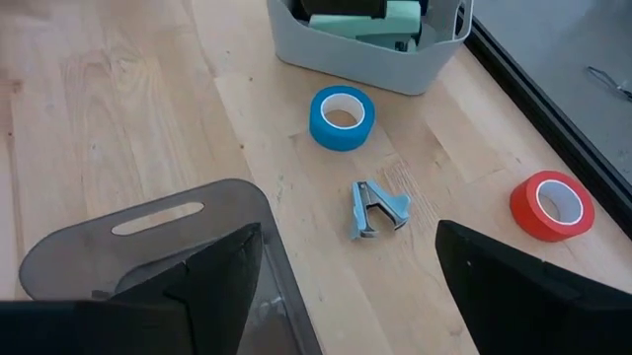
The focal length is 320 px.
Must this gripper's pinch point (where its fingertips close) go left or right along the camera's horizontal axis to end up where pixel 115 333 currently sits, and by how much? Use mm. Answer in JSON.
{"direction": "left", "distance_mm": 37}

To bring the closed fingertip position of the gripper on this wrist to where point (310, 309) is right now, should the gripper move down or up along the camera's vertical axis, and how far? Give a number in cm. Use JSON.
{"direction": "down", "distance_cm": 8.3}

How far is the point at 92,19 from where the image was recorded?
365 mm

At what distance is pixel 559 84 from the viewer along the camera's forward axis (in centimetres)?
159.9

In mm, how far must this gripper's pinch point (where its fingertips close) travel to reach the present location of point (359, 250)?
171

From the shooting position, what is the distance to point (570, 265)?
0.921 ft

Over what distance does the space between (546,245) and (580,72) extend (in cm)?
190.4

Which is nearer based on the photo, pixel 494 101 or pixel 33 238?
pixel 33 238

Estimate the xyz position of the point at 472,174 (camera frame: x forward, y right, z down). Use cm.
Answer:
(31.4, 15.3, -0.6)

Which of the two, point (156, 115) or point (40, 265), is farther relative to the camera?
point (156, 115)

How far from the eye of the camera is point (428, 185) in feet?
1.00

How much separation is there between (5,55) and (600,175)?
61.5 centimetres

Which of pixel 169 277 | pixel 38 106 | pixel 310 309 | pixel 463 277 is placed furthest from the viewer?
pixel 38 106

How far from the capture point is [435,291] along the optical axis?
26.3 cm

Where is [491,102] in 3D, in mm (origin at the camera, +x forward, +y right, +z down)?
(357, 196, -88)

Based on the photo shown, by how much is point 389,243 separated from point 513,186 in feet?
0.47

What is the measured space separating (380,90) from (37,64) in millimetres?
365

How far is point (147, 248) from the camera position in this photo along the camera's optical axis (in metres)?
0.23

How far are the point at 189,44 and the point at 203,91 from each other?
7.2 cm

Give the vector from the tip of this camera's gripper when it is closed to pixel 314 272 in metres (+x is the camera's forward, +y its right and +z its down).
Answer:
(0.153, -0.013, 0.058)

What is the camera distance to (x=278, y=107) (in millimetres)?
331

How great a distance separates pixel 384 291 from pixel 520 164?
0.20 metres

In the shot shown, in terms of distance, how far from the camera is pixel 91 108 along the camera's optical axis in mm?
313

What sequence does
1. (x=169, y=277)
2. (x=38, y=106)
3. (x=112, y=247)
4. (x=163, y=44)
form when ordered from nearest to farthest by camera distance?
(x=169, y=277) → (x=112, y=247) → (x=38, y=106) → (x=163, y=44)

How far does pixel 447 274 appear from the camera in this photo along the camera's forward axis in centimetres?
9.8

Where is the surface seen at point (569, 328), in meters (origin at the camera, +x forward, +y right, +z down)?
(0.056, 0.045, 0.027)
